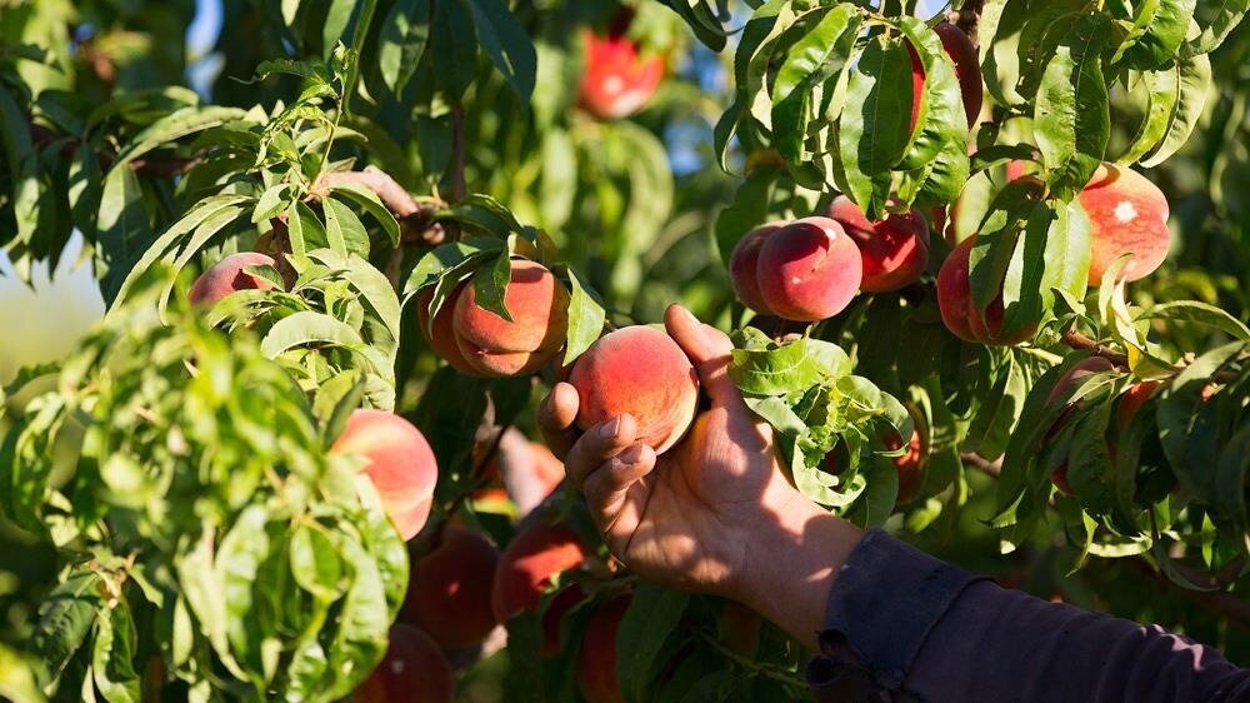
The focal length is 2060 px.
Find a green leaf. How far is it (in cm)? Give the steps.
Position in the image: (1074, 106)
Edge pixels: (1063, 197), (1084, 15)
Size in the image = √((1084 - 1063)² + (197 - 15)²) = 183 px
Actual size ≈ 10.3 cm
Distance = focal length × actual size / size in the image = 2060 × 10.3 / 183 = 115.9 cm
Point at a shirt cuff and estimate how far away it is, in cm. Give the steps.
Position in the image: (881, 616)
Edge pixels: (819, 699), (924, 553)
Size in the image = √((924 - 819)² + (699 - 553)²) = 180 px
Actual size ≈ 10.3 cm
Distance = focal length × actual size / size in the image = 2060 × 10.3 / 180 = 117.9 cm
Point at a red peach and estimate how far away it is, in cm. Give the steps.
Position in the image: (638, 384)
Edge pixels: (579, 358), (694, 412)
Size in the image = √((694 - 579)² + (412 - 358)²) = 127 px
Actual size ≈ 7.6 cm
Distance = focal length × actual size / size in the image = 2060 × 7.6 / 127 = 123.3 cm
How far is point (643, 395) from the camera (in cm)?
121.2
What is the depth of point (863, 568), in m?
1.196
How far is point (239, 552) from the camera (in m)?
0.938
